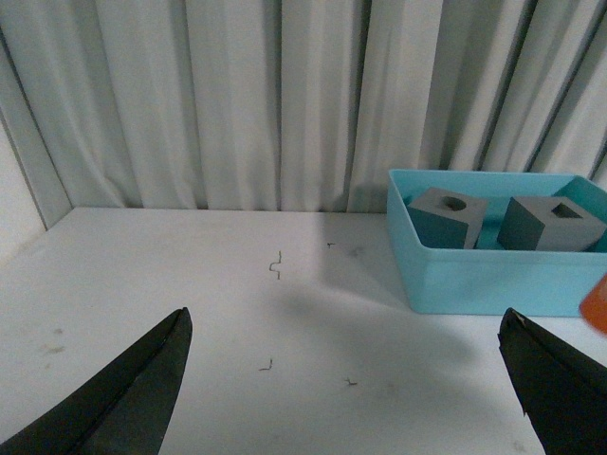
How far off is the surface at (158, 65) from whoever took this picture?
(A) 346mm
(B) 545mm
(B)
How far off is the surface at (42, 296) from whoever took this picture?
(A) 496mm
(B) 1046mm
(A)
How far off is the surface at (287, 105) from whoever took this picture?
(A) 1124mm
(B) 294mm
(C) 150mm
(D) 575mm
(D)
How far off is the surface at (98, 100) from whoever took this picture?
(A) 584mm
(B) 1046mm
(A)
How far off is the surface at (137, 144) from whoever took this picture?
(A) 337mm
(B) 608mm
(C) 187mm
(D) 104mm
(B)
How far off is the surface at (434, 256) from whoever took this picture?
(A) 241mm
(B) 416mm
(B)
